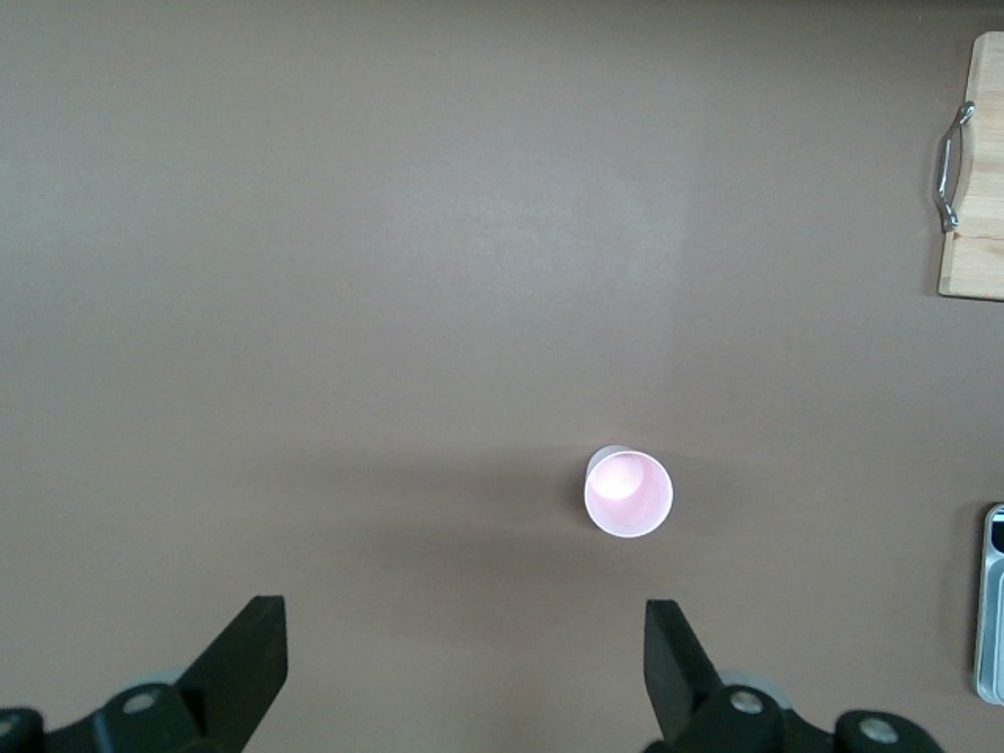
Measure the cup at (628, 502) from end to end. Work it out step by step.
Real size: about 8.8 cm
Edge pixels: (628, 449), (628, 537)
Size in the image = 537 - 449 = 88 px
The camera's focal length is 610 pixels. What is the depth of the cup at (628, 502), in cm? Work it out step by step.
Distance from the camera = focal length * real size / size in the image = 610 * 8.8 / 88 = 61.0 cm
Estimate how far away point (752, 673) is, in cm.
62.7
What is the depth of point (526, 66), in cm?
56.9
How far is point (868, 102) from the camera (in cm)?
56.6
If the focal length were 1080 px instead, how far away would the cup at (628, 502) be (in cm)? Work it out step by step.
Distance from the camera = focal length * real size / size in the image = 1080 * 8.8 / 88 = 108.0 cm
